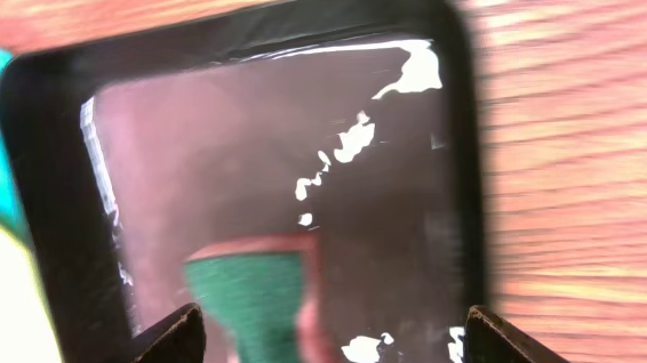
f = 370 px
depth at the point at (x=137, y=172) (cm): 18
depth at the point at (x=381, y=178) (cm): 16
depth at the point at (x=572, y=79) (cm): 14
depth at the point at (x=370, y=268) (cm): 17
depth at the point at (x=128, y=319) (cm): 20
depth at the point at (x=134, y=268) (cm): 20
